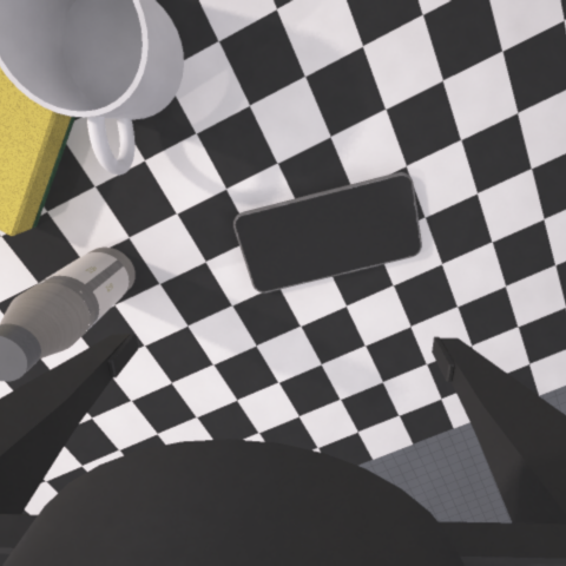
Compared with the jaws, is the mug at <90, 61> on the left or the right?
left
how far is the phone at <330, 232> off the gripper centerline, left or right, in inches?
0.9 right
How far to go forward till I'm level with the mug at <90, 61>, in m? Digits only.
0.212
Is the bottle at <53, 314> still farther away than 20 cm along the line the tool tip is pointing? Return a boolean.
false
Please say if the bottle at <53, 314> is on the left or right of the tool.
left
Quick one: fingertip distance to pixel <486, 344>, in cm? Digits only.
32.5
